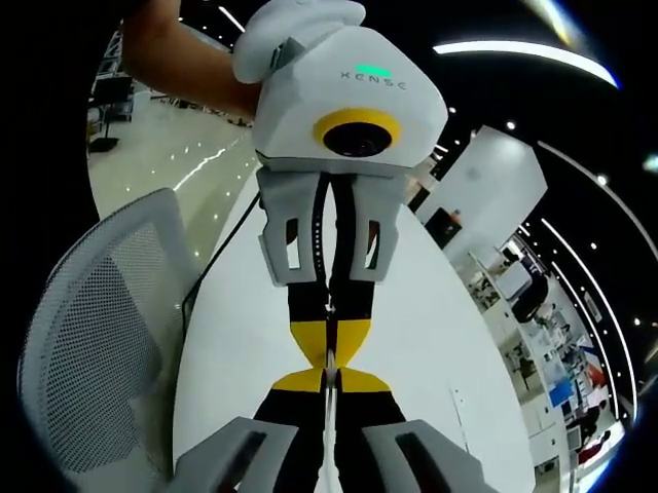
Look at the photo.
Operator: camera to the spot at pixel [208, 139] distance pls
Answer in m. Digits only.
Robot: 2.821
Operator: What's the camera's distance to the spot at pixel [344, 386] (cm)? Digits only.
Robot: 8.8
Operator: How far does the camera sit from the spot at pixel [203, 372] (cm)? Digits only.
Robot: 22.1
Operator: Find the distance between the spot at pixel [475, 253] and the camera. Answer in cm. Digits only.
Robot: 249.0
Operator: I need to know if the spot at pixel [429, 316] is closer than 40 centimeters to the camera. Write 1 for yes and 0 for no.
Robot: 0
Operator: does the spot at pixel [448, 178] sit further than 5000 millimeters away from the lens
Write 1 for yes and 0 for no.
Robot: 0
